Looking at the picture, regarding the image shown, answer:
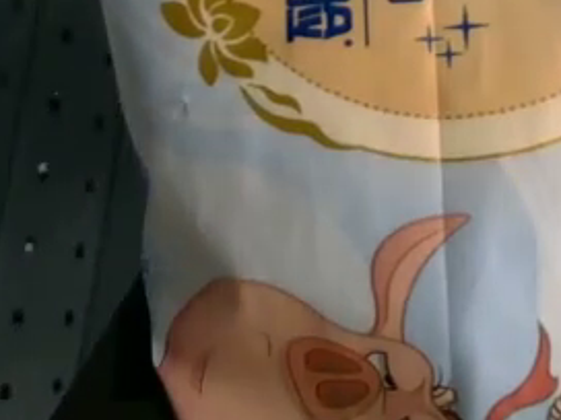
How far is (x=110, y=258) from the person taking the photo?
27.1 cm

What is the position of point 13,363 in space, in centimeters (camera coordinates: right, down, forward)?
(-9.0, 5.2, 23.7)

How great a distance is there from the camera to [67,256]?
255 mm

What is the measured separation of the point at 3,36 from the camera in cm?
22.6

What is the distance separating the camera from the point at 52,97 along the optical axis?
0.24 m

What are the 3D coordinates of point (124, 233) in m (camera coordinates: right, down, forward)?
(-0.061, 0.009, 0.275)

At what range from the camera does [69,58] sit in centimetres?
25.0

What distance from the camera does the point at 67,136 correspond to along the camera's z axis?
25.1cm

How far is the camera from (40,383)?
0.25 meters

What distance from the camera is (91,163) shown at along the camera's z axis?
0.26 m

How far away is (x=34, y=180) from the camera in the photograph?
0.24 m

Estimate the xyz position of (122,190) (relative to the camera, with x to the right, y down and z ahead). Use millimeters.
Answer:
(-62, -8, 277)
